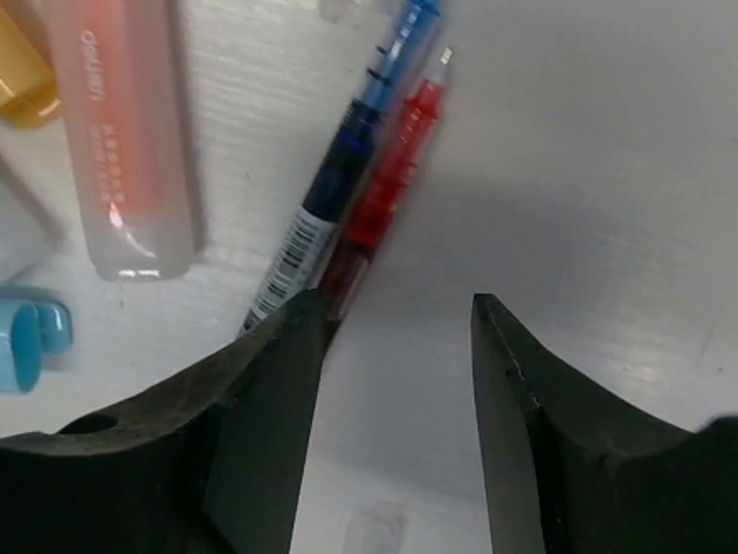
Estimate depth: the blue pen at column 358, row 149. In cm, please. 14.6 centimeters
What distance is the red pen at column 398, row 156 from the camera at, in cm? 14.8 centimeters
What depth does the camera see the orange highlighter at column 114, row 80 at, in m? 0.136 meters
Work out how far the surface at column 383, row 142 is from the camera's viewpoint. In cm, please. 14.8 centimeters
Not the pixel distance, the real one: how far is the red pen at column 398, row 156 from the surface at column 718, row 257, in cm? 8.7 centimeters
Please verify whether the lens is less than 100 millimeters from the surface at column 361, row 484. nope
